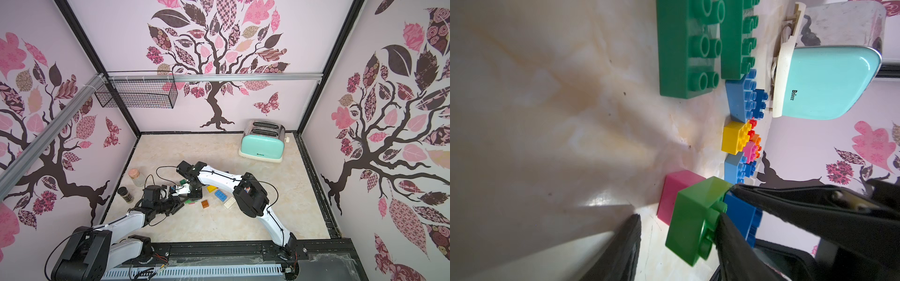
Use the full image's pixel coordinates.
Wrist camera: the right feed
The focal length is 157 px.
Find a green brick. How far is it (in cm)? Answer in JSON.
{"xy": [693, 219], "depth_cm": 8.4}
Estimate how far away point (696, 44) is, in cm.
7.3
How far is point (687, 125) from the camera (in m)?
0.121
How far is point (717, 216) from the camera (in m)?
0.083
